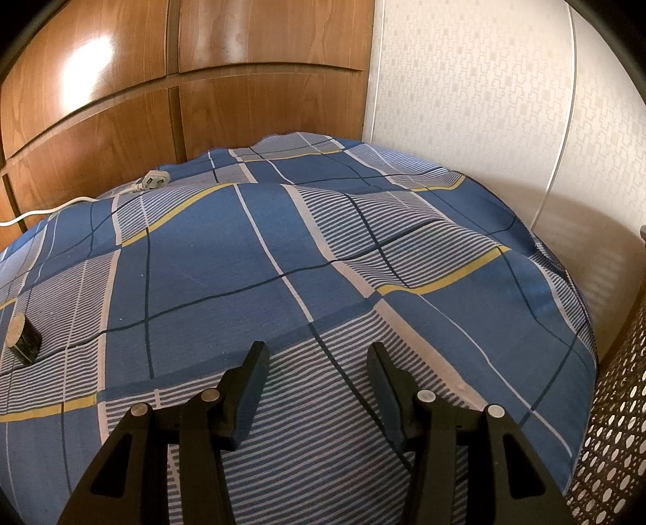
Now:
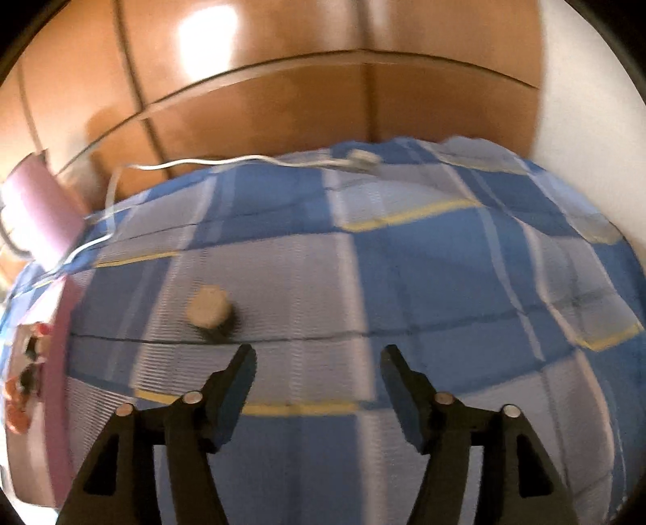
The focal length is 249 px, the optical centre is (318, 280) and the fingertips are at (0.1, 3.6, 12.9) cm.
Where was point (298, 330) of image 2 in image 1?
[73, 340]
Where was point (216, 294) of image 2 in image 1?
[21, 319]
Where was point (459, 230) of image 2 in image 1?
[213, 213]
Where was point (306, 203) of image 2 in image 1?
[98, 230]
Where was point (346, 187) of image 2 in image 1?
[122, 206]
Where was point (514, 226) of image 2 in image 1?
[281, 192]
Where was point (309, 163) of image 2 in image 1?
[115, 194]
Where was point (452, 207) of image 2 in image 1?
[204, 195]
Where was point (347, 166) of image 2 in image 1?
[140, 188]
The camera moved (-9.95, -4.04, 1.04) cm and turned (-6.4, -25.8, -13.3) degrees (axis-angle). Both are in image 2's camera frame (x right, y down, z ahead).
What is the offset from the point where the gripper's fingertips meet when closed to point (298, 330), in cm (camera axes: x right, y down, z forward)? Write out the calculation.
In image 1: (73, 340)
Lens distortion: too large to triangulate
Depth: about 15.8 cm
Right of the camera = (x - centre x) * depth / focal length = (298 - 318) * 15.8 / 249 = -1.3 cm
Down from the camera = (y - centre y) * depth / focal length = (330 - 280) * 15.8 / 249 = 3.2 cm
From the fingertips = (right, down, depth) - fingertips = (-1.3, 3.2, 15.8) - (0.1, 3.6, 12.9) = (-1.4, -0.4, 2.9) cm
Between the fingers? no
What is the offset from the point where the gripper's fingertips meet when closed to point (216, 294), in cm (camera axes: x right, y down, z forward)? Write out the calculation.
In image 1: (21, 319)
Lens distortion: too large to triangulate
Depth: about 15.6 cm
Right of the camera: about -6.8 cm
Down from the camera: about 0.9 cm
From the fingertips = (right, down, depth) - fingertips = (-6.8, 0.9, 15.6) - (0.1, 3.6, 12.9) = (-6.9, -2.7, 2.7) cm
Between the fingers? no
